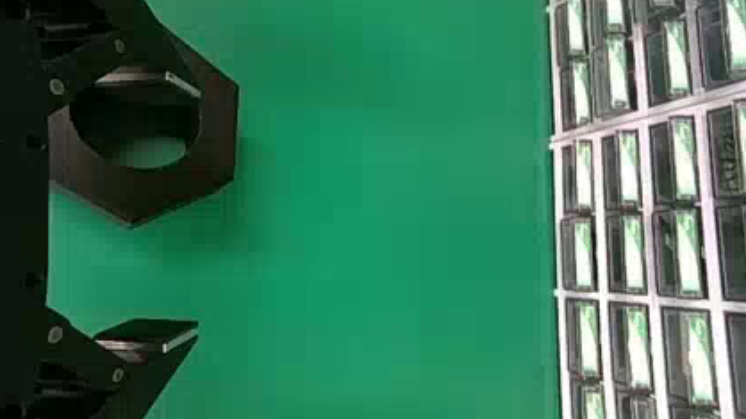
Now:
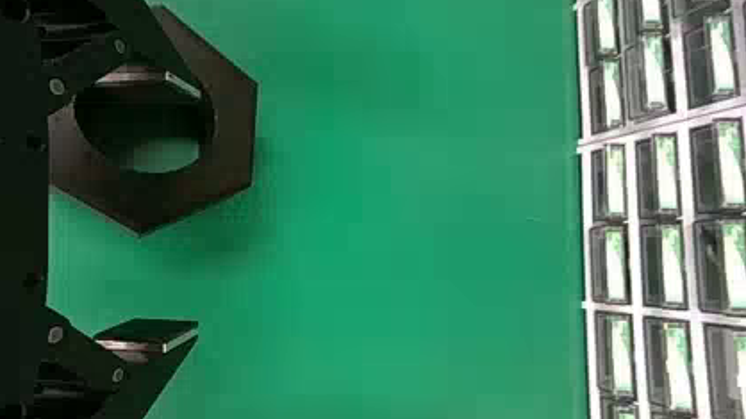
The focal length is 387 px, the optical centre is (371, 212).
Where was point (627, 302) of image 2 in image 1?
[594, 288]
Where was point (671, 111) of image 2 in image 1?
[633, 109]
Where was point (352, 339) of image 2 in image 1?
[333, 325]
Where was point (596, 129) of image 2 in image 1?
[567, 126]
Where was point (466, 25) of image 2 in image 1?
[442, 28]
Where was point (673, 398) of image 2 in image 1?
[634, 376]
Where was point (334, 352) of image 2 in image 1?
[316, 337]
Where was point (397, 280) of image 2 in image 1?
[375, 270]
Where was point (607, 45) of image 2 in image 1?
[576, 46]
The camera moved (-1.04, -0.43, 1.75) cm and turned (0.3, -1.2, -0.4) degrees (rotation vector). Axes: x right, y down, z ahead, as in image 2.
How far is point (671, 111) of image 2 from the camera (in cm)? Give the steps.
Same point in image 1: (633, 109)
Lens distortion: small
Without the rotation = (633, 109) rotated by (-0.3, 1.2, 0.4) degrees = (645, 112)
Disparity in x = 645 - 671 = -26 px
Pixels from centre = 645 - 371 = 274 px
Depth = (focal length × move right - pixels from centre × move ahead) / disparity = (387 × (-1.04) - 274 × 1.75) / (-26) = (-402.48 - 479.5) / (-26) = -881.98 / (-26) = 33.9 cm
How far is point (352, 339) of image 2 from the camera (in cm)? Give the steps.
Same point in image 1: (333, 325)
Lens distortion: small
Without the rotation = (333, 325) rotated by (-0.3, 1.2, 0.4) degrees = (340, 327)
Disparity in x = 340 - 352 = -12 px
Pixels from centre = 340 - 371 = -31 px
Depth = (focal length × move right - pixels from centre × move ahead) / disparity = (387 × (-1.04) - (-31) × 1.75) / (-12) = (-402.48 - (-54.25)) / (-12) = -348.23 / (-12) = 29.0 cm
